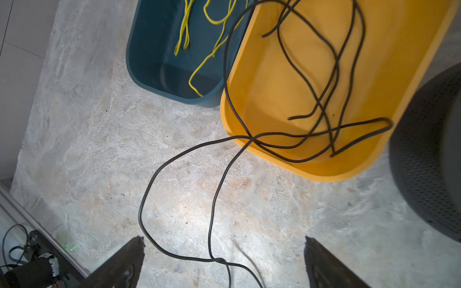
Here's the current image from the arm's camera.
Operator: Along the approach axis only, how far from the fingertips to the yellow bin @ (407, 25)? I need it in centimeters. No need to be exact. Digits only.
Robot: 17
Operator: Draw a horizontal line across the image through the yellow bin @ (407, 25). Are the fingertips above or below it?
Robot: below
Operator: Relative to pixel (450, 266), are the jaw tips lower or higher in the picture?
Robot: higher
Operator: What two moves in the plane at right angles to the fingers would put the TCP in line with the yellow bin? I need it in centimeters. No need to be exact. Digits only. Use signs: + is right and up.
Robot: [22, 13]
